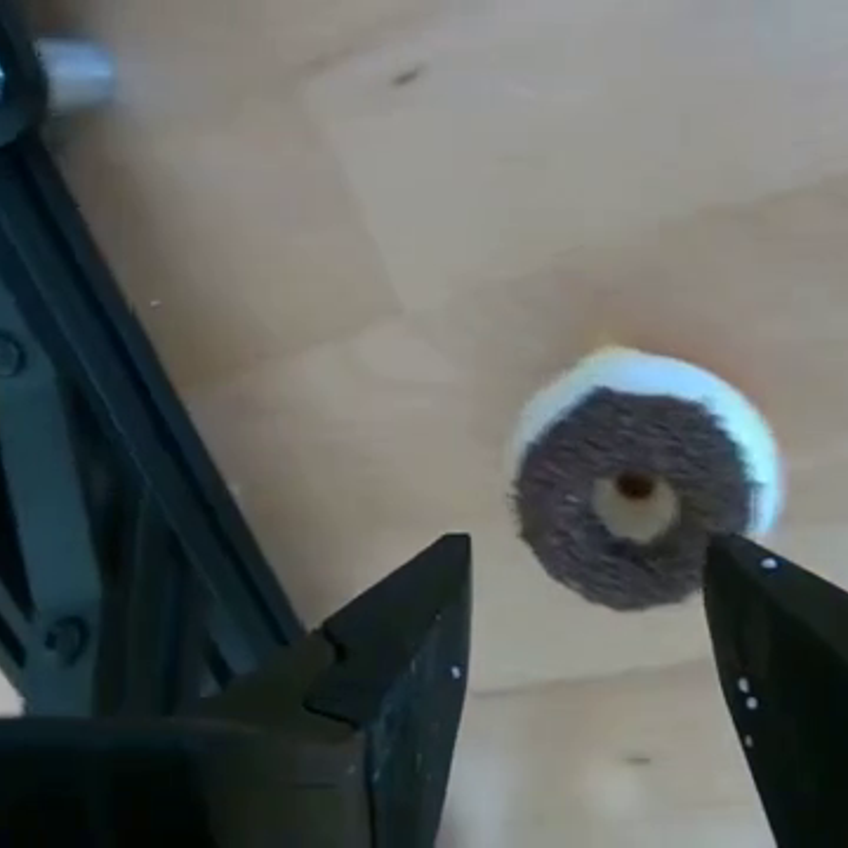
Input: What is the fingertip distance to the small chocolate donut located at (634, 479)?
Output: approx 1.2 inches
